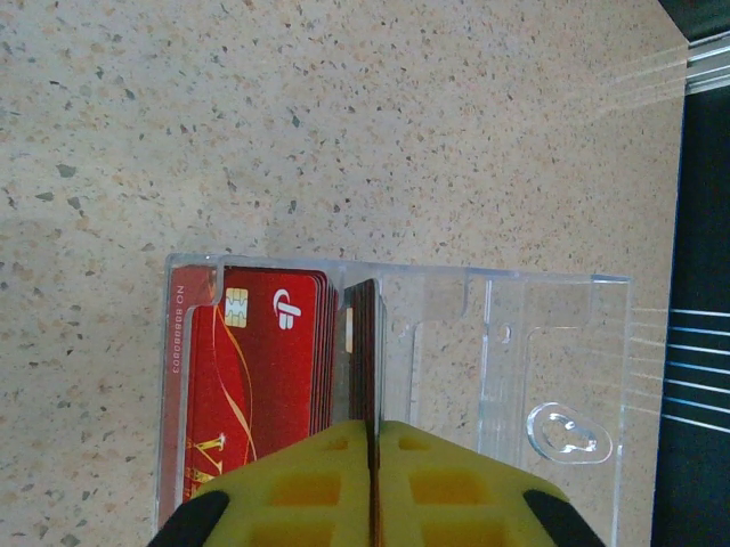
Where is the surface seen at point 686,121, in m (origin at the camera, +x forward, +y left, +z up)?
(0.474, -0.343, 0.169)

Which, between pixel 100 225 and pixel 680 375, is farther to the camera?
pixel 680 375

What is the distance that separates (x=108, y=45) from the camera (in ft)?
0.420

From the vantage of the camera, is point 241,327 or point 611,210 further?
point 611,210

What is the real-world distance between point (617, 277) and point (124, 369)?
0.357m

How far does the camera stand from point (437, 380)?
0.225 meters

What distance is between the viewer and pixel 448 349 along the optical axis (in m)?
0.230

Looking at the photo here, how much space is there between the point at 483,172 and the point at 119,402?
0.654 ft

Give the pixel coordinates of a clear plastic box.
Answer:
(548,343)

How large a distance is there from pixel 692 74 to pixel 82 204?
1.840 ft

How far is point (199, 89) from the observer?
5.71 inches

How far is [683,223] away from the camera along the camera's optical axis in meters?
0.473

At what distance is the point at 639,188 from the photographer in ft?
1.254

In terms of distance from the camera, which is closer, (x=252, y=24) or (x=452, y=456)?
(x=452, y=456)

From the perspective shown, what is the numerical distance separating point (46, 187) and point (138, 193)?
2.3 centimetres

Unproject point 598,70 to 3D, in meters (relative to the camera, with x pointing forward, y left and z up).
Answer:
(0.323, -0.169, 0.152)

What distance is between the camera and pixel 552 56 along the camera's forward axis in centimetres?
28.2

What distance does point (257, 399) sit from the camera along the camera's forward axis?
0.112 metres
